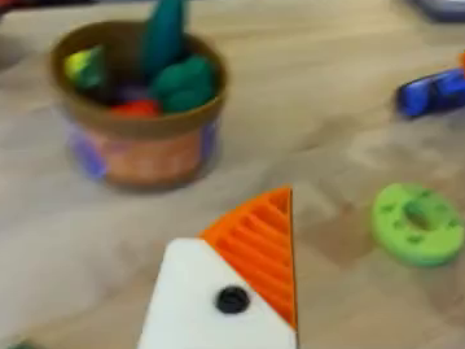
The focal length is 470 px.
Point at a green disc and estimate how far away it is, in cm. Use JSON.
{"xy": [420, 227], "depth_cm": 46.1}
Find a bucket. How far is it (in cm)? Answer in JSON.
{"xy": [140, 152], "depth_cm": 36.7}
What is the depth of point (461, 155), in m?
0.560
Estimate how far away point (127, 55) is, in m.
0.436
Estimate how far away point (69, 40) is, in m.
0.384
